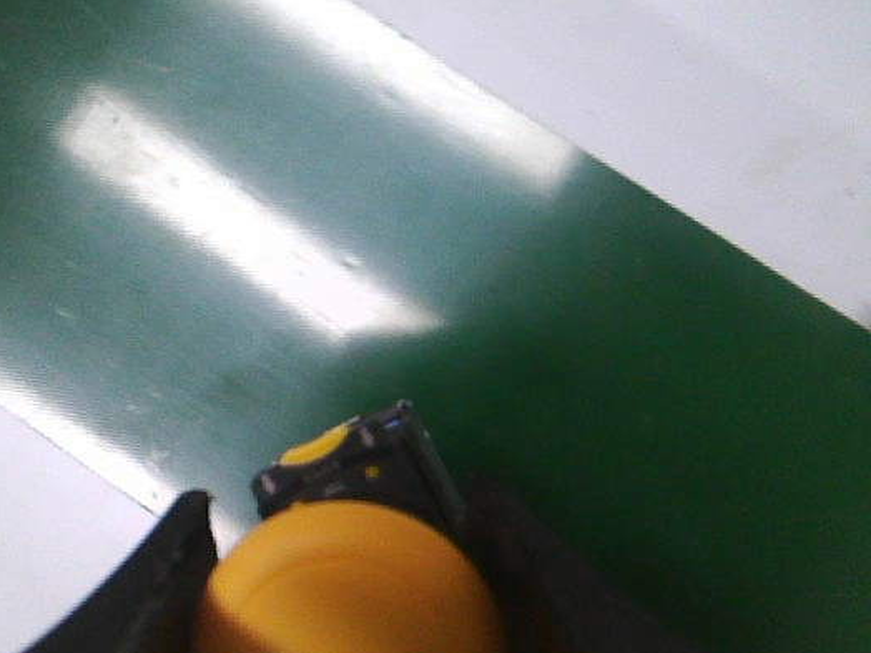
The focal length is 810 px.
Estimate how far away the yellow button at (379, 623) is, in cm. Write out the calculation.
Actual span ≈ 3.3 cm
Edges: (196, 623), (499, 623)
Span in the image = 499 - 196 = 303 px
Depth = focal length * actual span / span in the image = 810 * 3.3 / 303 = 8.8 cm
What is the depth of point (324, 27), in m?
0.19
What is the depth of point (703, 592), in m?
0.18
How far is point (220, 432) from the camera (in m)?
0.19
